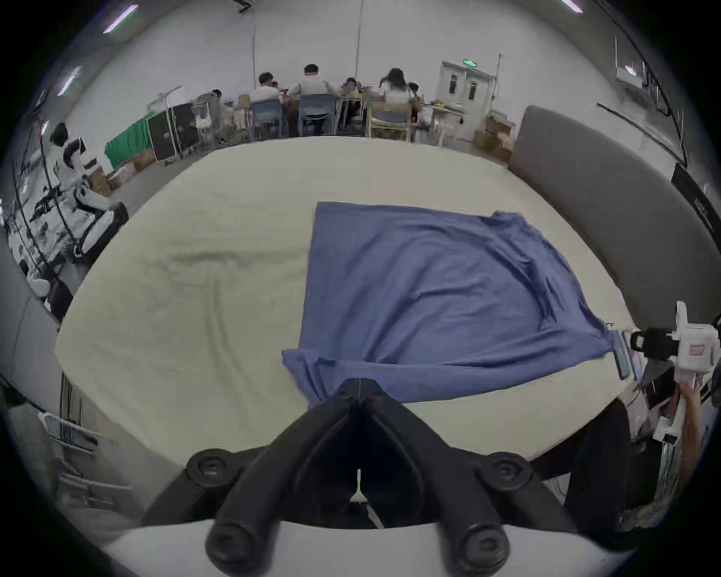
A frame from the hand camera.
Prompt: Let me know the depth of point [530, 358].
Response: 26.9 cm from the camera.

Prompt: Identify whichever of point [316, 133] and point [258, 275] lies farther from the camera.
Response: That would be point [316, 133].

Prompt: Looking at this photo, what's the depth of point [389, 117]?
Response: Estimated at 215.4 cm.

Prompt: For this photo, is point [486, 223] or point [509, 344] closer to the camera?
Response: Point [509, 344] is nearer.

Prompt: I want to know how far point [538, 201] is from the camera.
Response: The depth is 75.1 cm.

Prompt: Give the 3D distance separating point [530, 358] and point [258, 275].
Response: Roughly 48.8 cm.

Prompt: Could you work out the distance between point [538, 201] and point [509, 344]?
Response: Somewhere around 95.1 cm.

